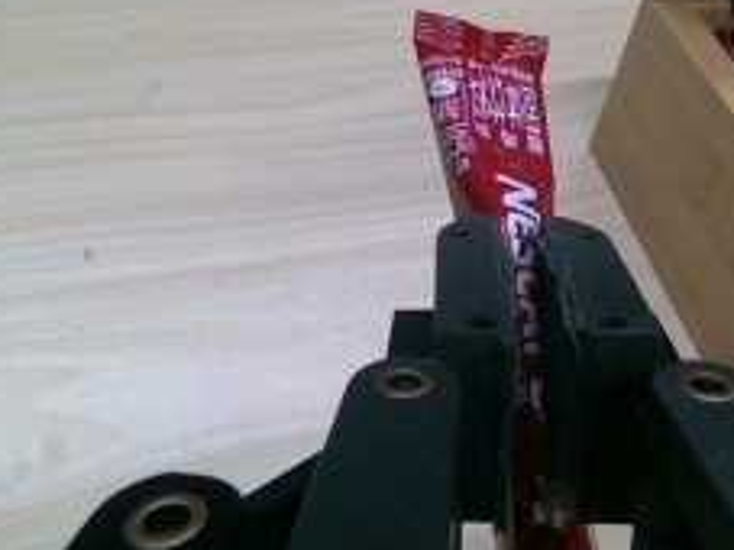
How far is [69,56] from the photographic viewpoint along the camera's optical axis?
309 mm

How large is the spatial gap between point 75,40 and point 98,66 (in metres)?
0.020

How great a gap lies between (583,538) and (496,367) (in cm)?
2.4

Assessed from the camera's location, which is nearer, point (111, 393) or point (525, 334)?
point (525, 334)

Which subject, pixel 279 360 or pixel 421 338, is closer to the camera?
pixel 421 338

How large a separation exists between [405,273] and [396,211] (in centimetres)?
2.8

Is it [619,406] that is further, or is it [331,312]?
[331,312]

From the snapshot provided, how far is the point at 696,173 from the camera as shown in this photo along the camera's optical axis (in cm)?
21.1

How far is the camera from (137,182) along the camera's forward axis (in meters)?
0.269

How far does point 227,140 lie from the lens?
11.09 inches

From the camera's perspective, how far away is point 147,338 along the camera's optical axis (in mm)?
232

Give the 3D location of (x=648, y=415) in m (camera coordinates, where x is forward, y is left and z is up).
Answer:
(0.069, -0.029, -0.014)

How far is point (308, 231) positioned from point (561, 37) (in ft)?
0.541

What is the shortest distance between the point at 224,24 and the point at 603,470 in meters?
0.296

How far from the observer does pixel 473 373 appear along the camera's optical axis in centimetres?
7.7

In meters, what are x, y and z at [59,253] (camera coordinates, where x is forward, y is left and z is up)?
(0.251, 0.102, 0.007)

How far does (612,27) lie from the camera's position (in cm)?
33.0

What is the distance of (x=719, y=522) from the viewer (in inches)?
2.11

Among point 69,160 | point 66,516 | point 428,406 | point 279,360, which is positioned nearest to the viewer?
point 428,406

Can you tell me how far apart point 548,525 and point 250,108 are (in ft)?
0.792

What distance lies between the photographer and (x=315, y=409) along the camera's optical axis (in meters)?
0.218

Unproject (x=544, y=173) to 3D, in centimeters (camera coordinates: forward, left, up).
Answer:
(9.9, -2.6, 1.5)

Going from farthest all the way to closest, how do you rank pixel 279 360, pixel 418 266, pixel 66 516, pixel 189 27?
pixel 189 27, pixel 418 266, pixel 279 360, pixel 66 516
